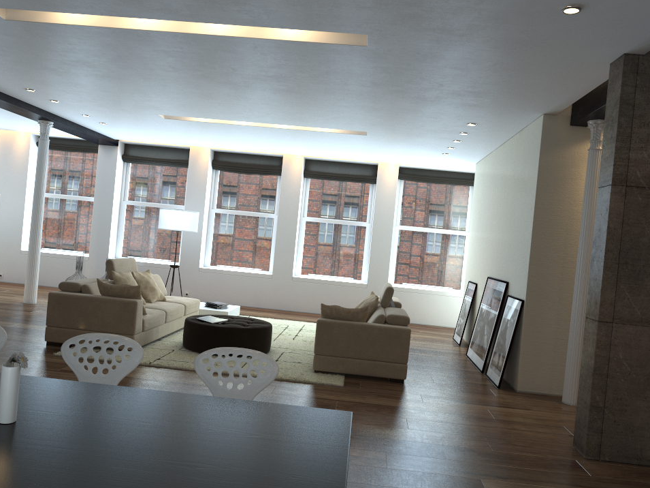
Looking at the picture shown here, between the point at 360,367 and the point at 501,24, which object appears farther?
the point at 360,367

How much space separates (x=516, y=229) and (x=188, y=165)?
22.8ft

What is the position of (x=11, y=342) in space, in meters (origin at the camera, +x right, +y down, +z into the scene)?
(-3.42, 1.08, 6.62)

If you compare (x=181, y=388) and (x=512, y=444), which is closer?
(x=512, y=444)

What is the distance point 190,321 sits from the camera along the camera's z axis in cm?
701

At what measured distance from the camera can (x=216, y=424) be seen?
2.17 metres

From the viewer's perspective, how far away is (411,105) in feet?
21.8

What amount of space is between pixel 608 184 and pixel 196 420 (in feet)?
11.9

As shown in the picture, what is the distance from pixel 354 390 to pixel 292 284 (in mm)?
5894

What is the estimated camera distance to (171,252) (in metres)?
12.2

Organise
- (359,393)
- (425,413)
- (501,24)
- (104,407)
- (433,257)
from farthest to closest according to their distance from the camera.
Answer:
(433,257) > (359,393) > (425,413) > (501,24) > (104,407)

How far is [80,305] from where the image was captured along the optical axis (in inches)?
259

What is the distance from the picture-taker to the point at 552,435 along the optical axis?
16.3 ft

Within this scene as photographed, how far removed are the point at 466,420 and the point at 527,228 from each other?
8.11ft

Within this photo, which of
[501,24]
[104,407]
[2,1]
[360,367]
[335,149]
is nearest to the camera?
[104,407]

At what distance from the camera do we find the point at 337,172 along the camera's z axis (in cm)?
1191

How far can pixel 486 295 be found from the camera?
8.25 metres

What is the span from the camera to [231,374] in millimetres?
3030

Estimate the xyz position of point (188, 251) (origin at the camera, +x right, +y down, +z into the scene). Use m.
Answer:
(-2.67, 0.15, 11.82)

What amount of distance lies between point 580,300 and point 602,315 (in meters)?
1.76

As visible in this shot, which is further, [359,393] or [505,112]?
[505,112]

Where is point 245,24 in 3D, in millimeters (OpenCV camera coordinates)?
(-603, -1658, 4586)

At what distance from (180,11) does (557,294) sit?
4657 mm
